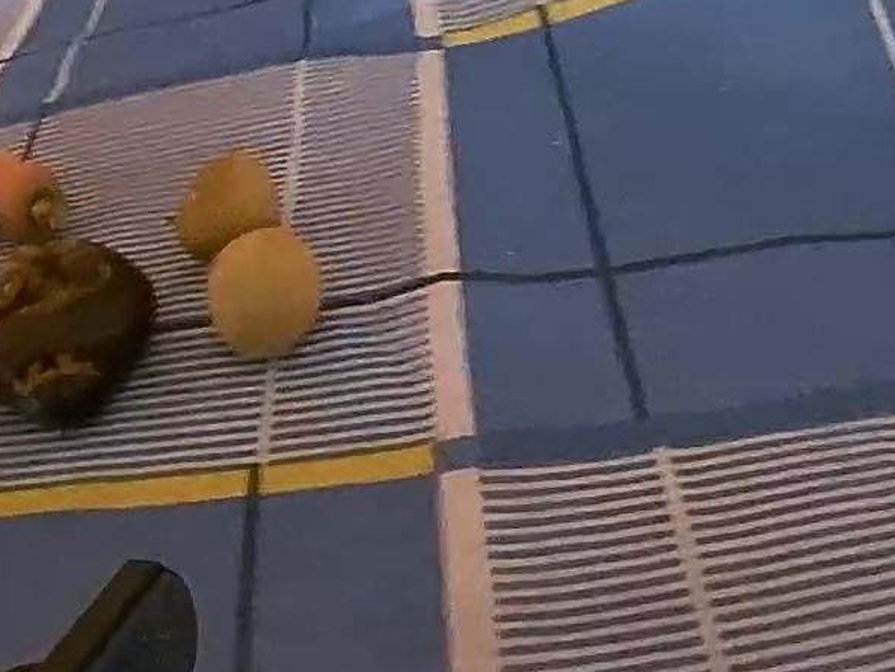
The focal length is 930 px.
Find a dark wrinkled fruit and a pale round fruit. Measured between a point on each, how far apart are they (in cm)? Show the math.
Dark wrinkled fruit: at (53, 331), depth ≈ 17.4 cm
Pale round fruit: at (263, 283), depth ≈ 18.7 cm
Gap across the image ≈ 4.6 cm
Depth gap = 18.7 − 17.4 = 1.3 cm
Straight-line distance = √(gap across the image² + depth gap²) = √(4.6² + 1.3²) = 4.8 cm
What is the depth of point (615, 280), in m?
0.205
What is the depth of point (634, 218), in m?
0.219
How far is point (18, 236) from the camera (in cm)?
22.1
